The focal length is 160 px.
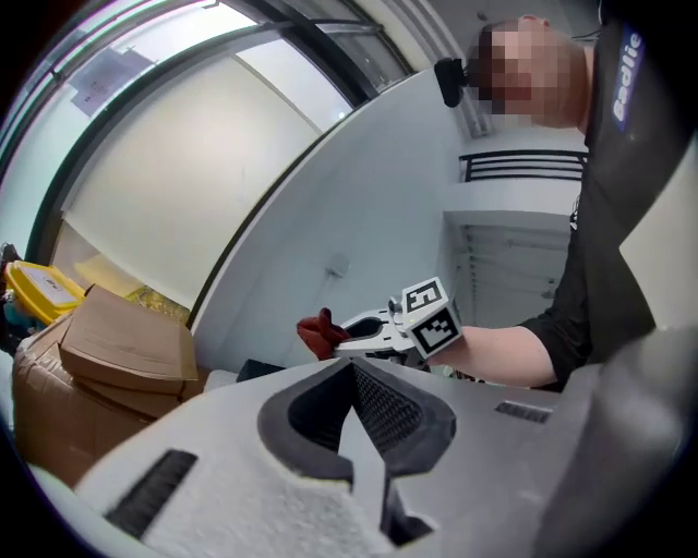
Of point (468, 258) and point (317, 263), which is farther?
point (468, 258)

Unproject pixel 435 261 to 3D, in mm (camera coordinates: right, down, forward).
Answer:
(809, -151, 1453)

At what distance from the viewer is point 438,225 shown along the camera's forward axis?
55.19 inches

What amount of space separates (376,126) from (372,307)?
3.359ft

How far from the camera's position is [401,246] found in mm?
1016

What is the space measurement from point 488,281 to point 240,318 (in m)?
3.36

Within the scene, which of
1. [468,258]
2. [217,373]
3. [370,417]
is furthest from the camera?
[468,258]

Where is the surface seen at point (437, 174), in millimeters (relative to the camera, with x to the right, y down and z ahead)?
(826, -965, 1299)

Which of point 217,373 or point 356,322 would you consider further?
point 217,373

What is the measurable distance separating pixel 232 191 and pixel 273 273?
503mm

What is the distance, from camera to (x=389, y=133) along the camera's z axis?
2.600ft

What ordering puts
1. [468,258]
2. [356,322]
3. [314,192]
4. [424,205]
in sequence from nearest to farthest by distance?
[356,322], [314,192], [424,205], [468,258]

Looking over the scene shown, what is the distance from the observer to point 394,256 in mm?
974

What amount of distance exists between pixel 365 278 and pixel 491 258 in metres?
2.27

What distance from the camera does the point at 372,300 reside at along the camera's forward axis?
2.940ft

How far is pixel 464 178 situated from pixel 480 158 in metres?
0.49

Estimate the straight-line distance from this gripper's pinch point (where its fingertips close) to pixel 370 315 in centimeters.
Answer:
17.3

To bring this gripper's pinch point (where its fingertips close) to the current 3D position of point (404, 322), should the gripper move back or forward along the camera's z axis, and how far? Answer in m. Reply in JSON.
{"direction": "forward", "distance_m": 0.094}

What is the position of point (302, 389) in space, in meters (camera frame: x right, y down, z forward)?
(-0.023, 0.054, 0.068)

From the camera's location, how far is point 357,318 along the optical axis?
28.6cm

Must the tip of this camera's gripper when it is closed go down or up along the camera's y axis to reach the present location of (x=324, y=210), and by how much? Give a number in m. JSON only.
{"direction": "up", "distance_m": 0.310}

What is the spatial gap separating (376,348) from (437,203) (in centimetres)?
156.8

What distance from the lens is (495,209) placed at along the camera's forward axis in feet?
3.78

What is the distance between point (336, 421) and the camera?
0.08 m

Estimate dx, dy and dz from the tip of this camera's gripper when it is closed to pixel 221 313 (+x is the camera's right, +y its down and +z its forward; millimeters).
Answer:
(-392, 56, 305)

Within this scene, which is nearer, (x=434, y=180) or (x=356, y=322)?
(x=356, y=322)

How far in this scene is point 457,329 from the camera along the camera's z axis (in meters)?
0.19
